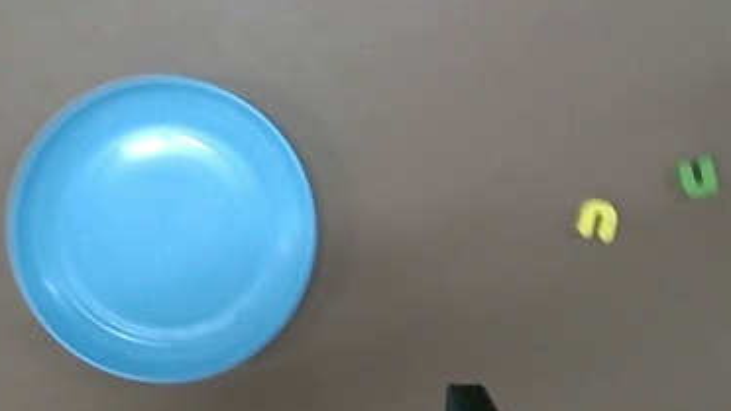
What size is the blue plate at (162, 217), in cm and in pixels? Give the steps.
Actual size ≈ 19.8 cm
Edge pixels: (8, 230), (315, 230)
Apparent size = 315 - 8 = 307 px
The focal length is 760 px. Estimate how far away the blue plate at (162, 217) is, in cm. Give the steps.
Depth = focal length * actual size / apparent size = 760 * 19.8 / 307 = 49.0 cm
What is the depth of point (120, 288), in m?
0.507
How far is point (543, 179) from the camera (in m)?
0.514
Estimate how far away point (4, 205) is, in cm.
51.3
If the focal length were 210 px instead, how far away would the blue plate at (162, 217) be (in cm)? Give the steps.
Depth = focal length * actual size / apparent size = 210 * 19.8 / 307 = 13.5 cm
